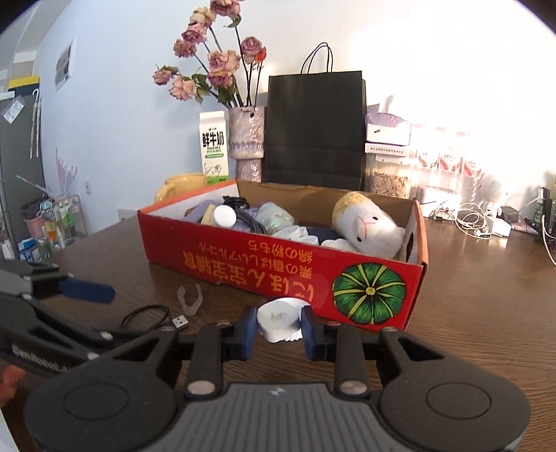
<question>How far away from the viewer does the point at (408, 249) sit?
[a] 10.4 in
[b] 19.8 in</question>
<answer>a</answer>
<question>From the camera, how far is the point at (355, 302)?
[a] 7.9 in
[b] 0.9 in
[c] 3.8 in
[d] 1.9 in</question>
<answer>a</answer>
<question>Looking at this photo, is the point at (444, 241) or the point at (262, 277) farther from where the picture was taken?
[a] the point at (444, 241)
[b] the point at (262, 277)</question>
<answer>a</answer>
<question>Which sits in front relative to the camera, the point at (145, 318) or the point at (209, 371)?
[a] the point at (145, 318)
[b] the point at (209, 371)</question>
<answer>b</answer>
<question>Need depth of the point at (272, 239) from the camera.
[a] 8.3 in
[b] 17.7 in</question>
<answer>a</answer>
